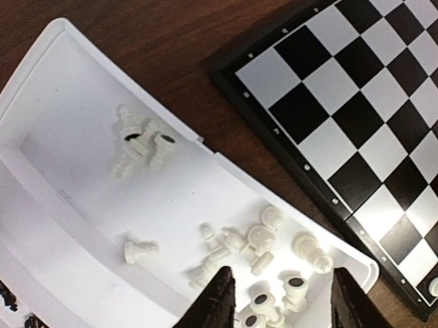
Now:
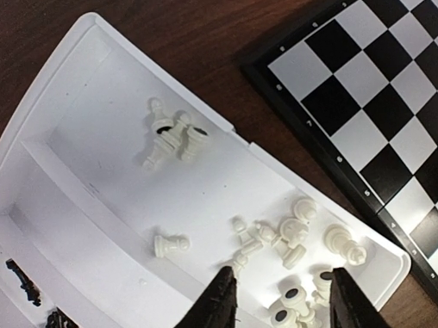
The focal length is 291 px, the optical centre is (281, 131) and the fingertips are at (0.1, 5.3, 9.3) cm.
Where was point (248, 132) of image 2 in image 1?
[216, 138]
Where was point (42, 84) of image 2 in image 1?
[14, 89]
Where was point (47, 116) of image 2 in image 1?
[19, 122]
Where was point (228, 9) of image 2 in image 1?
[199, 14]
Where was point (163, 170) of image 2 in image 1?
[132, 177]
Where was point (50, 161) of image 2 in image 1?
[21, 167]
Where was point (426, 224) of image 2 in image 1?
[396, 231]
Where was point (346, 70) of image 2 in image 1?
[315, 77]
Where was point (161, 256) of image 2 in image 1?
[132, 262]
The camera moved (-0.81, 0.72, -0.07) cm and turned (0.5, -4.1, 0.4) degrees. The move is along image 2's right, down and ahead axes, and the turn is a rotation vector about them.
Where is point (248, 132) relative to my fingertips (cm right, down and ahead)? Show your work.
In image 1: (216, 138)
Lens distortion: too large to triangulate
Depth ≈ 20.4 cm
Right of the camera = (x - centre x) × depth / focal length = (248 - 281) × 20.4 / 291 = -2.3 cm
Down from the camera = (y - centre y) × depth / focal length = (132 - 131) × 20.4 / 291 = 0.1 cm
Offset = (right, down, depth) - fingertips = (-2.3, 0.1, 20.4) - (0.1, 5.3, 9.3) = (-2.4, -5.2, 11.1) cm
Would the fingertips close on that exact spot? no
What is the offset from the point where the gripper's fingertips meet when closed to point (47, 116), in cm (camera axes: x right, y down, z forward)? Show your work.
In image 1: (19, 122)
Lens distortion: too large to triangulate
Depth ≈ 16.7 cm
Right of the camera ≈ -17.2 cm
Down from the camera ≈ -1.1 cm
Offset = (right, down, depth) - fingertips = (-17.2, -1.1, 16.7) - (0.1, 5.3, 9.3) = (-17.3, -6.4, 7.4) cm
Would the fingertips close on that exact spot? no
